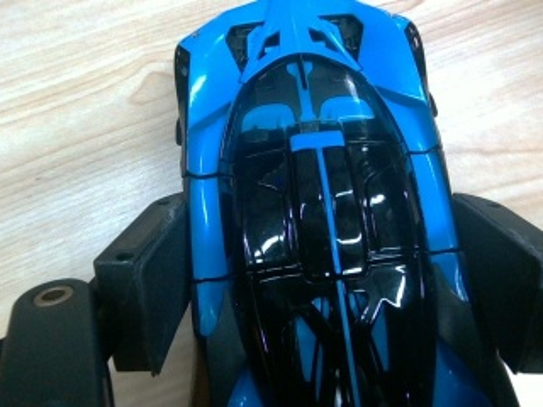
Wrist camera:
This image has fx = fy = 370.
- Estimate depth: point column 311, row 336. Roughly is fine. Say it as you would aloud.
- Seven centimetres
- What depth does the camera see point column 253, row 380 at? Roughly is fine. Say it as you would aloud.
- Seven centimetres
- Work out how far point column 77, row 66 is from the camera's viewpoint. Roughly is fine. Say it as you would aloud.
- Thirteen centimetres
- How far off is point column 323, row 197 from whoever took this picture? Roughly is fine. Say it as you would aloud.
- Seven centimetres
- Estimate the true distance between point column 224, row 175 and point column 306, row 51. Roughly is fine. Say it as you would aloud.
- Three centimetres
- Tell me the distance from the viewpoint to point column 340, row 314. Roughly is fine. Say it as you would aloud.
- Seven centimetres
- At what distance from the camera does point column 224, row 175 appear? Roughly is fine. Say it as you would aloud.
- Eight centimetres
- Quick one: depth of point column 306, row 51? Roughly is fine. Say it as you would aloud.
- Nine centimetres
